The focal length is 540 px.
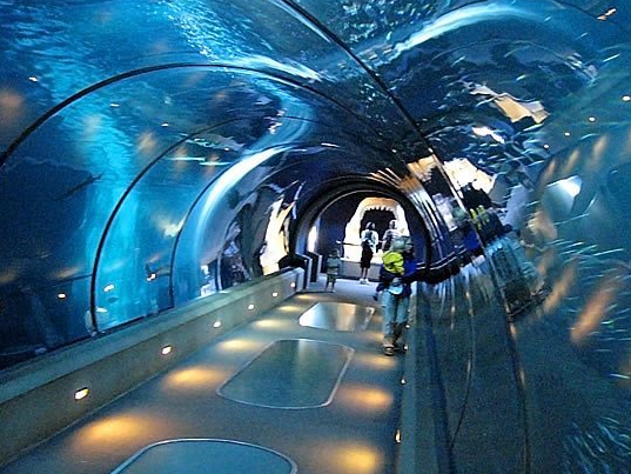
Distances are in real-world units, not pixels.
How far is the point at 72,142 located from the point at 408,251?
673 centimetres

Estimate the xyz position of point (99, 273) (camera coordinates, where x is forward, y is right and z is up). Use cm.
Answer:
(833, -320, -57)

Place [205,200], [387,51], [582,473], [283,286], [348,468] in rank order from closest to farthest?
[582,473] < [387,51] < [348,468] < [205,200] < [283,286]

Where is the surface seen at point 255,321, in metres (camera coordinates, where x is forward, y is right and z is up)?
(12.65, -1.37, -2.00)

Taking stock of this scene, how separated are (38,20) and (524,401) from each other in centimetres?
440

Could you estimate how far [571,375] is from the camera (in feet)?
7.24

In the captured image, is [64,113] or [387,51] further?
[64,113]

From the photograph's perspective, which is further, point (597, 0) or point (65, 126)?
point (65, 126)

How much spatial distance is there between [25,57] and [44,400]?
3194 mm

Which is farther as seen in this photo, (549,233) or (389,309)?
(389,309)

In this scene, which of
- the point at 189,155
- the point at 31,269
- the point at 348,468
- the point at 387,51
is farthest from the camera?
the point at 189,155

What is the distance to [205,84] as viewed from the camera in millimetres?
6394

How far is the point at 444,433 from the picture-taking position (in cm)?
511

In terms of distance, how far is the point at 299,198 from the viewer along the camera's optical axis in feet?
61.9

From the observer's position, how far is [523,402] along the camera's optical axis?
2.83 m

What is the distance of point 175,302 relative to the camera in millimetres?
10629

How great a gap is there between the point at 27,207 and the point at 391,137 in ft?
14.9

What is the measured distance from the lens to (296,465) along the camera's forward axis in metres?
5.25

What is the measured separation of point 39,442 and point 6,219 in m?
2.53

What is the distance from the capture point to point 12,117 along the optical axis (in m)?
5.48

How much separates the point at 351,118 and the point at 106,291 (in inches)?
179

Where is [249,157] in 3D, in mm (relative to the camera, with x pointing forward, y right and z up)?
(10932, -1260, 1543)

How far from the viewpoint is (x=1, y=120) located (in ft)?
17.7
